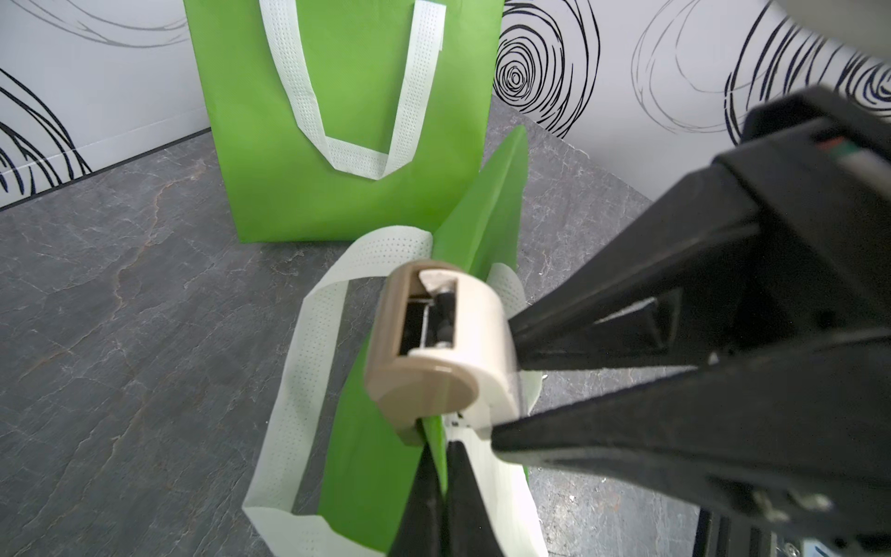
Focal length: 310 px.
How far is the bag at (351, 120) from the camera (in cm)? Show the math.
Real size: about 23.7 cm
Edge pixels: (210, 120), (487, 120)
Apparent size = 487 - 210 = 277 px
Distance from the camera = focal length * real size / apparent size = 310 * 23.7 / 277 = 26.5 cm
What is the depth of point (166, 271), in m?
0.313
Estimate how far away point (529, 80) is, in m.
0.620
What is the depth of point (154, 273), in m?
0.310
